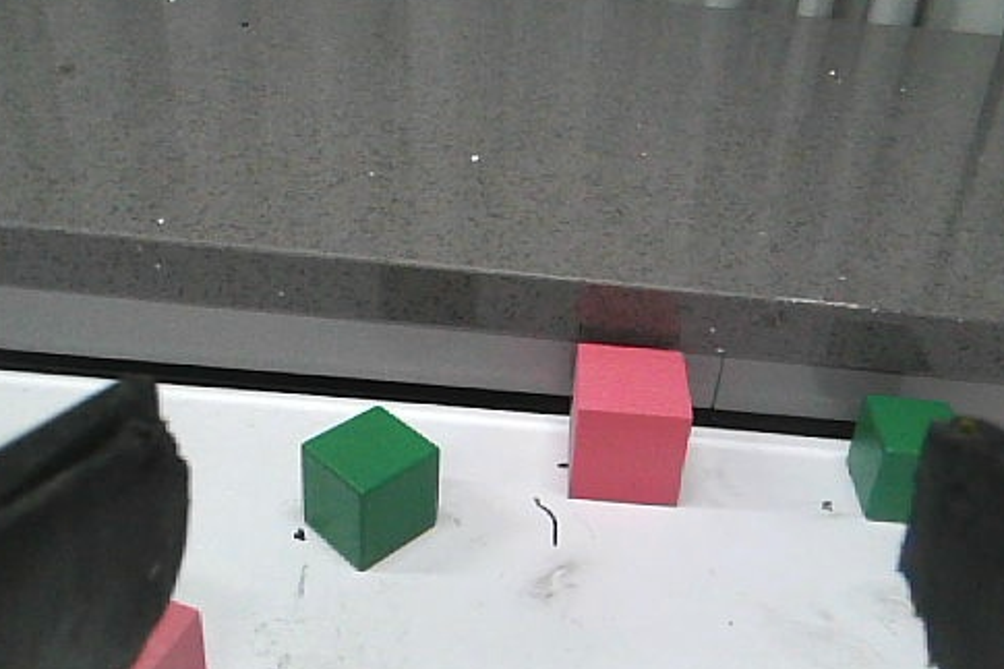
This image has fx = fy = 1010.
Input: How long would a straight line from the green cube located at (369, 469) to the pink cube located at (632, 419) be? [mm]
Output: 133
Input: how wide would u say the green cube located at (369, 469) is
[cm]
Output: 7.4
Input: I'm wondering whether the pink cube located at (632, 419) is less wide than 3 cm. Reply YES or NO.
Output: NO
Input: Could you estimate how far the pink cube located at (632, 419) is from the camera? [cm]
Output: 51.6
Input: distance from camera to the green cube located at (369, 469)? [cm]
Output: 47.6
